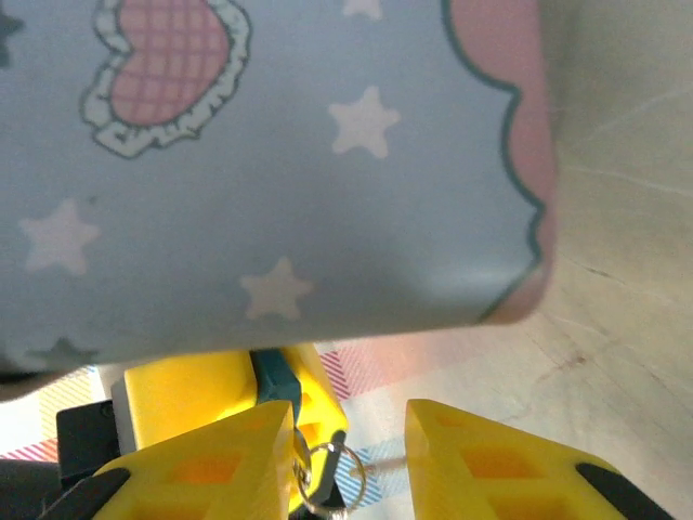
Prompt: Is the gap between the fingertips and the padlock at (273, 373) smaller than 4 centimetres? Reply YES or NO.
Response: YES

